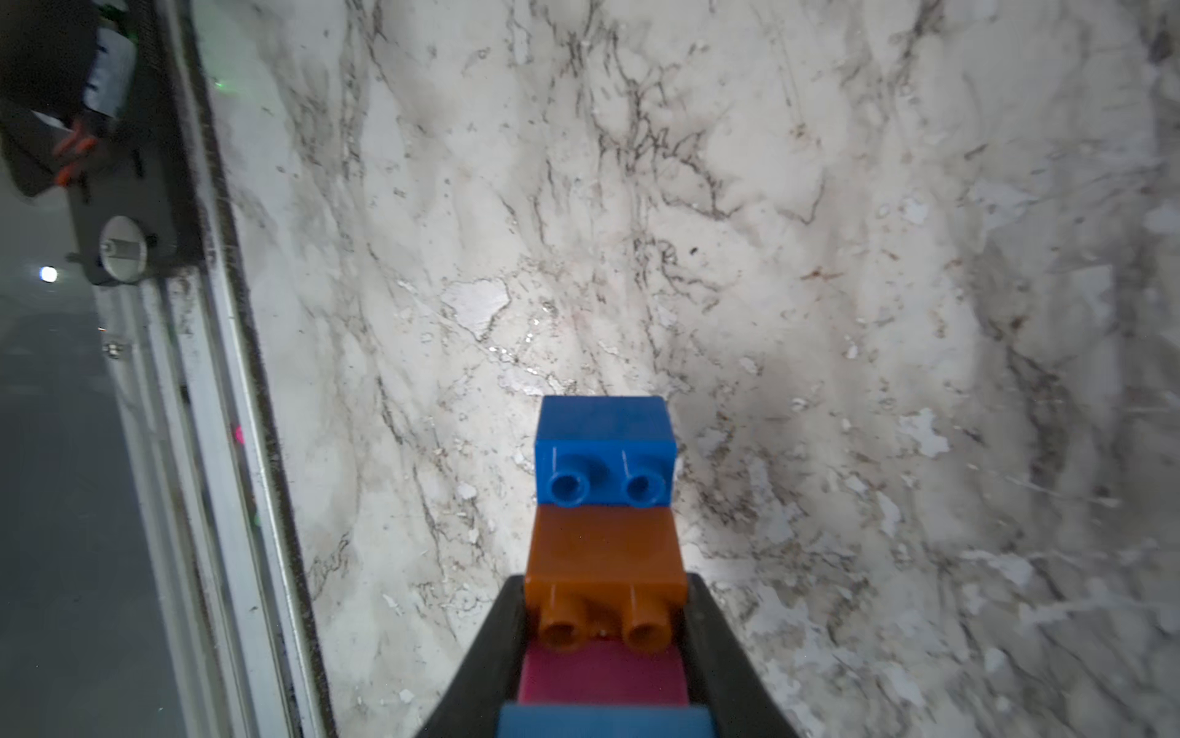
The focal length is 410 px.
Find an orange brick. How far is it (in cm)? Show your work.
Location: (604, 575)
Opposite edges: (525, 577), (686, 580)
Span in the image = √((686 - 525)² + (580 - 577)²) = 161 px
Actual span ≈ 2.9 cm
Distance = focal length × actual span / span in the image = 410 × 2.9 / 161 = 7.4 cm
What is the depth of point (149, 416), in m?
0.219
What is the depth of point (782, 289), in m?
0.143
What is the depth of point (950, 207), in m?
0.129
